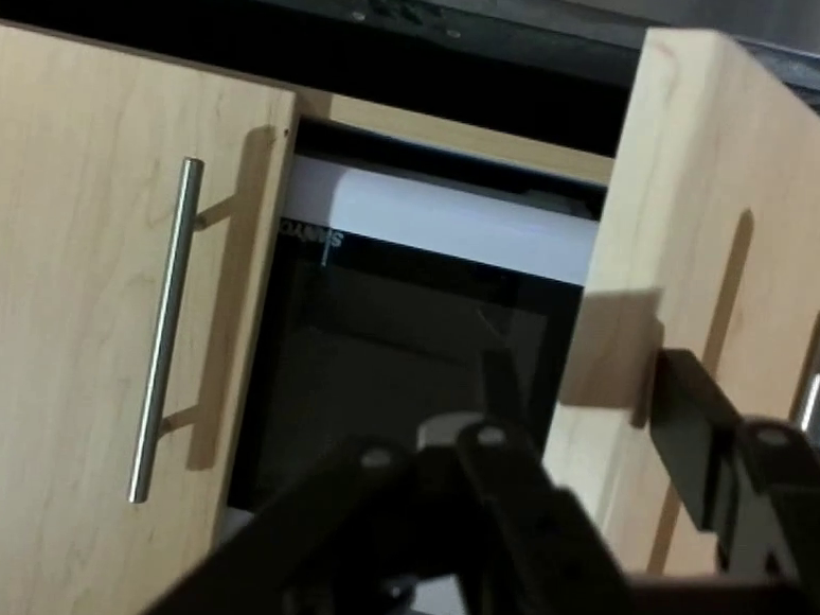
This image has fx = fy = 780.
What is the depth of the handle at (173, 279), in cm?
44.7
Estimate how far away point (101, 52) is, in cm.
44.8
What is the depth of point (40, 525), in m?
0.484
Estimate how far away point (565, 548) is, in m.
0.092
